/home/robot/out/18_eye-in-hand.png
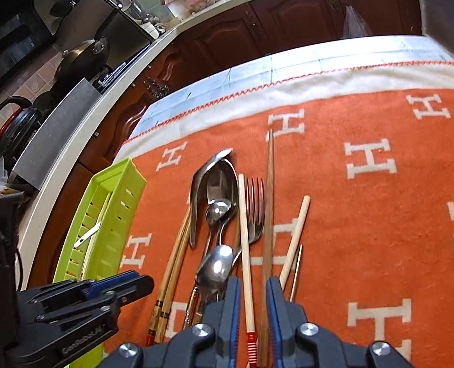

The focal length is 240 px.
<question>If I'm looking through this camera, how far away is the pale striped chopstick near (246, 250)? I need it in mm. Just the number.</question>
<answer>189</answer>
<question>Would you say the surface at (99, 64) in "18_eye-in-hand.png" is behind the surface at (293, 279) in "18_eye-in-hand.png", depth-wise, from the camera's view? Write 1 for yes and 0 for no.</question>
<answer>1</answer>
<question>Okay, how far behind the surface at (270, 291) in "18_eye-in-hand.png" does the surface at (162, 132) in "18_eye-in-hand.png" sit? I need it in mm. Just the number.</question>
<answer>323</answer>
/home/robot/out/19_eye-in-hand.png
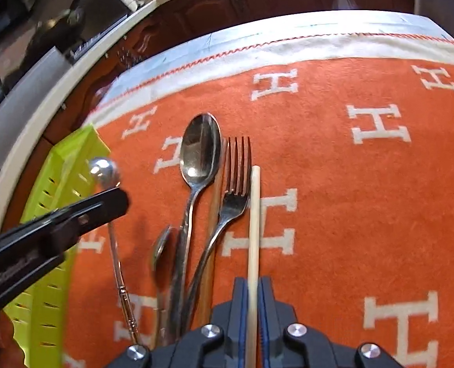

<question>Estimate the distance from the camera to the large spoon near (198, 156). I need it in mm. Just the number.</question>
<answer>185</answer>
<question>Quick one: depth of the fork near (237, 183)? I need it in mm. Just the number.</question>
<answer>168</answer>
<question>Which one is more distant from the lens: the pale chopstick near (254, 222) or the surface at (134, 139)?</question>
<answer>surface at (134, 139)</answer>
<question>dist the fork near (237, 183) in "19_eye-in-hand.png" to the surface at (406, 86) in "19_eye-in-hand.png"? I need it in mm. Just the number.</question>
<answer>184</answer>
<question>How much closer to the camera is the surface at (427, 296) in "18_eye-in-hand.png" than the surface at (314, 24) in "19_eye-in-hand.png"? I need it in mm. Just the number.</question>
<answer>191</answer>
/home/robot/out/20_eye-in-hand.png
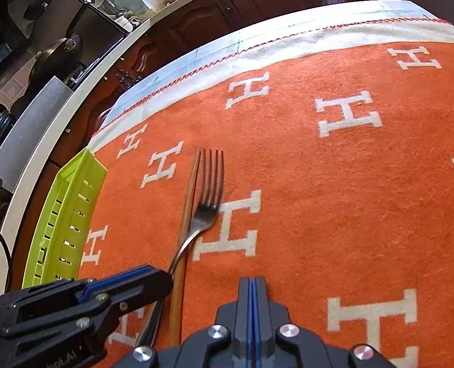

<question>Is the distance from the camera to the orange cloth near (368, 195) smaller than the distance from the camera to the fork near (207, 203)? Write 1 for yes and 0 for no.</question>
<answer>1</answer>
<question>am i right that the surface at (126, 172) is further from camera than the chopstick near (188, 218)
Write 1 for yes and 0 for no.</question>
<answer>1</answer>
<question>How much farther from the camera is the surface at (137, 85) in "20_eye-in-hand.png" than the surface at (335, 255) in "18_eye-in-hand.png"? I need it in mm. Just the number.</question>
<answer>348</answer>
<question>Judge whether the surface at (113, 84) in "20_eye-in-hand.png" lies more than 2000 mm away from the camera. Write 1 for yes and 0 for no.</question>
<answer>0</answer>
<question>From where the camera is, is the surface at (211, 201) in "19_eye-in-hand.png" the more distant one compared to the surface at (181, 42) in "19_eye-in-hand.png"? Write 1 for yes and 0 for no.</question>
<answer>0</answer>
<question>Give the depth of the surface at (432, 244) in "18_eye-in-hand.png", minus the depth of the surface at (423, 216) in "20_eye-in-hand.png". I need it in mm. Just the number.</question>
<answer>27</answer>
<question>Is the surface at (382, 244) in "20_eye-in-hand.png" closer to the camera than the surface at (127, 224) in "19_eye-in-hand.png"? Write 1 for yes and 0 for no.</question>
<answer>1</answer>
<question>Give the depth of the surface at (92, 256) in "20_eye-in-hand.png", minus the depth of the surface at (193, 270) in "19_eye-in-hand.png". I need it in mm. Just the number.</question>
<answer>74</answer>
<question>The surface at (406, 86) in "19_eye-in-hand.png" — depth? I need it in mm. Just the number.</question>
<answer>164</answer>
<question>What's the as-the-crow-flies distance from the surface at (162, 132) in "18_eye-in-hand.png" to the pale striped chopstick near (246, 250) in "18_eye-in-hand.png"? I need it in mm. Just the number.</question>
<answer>309</answer>
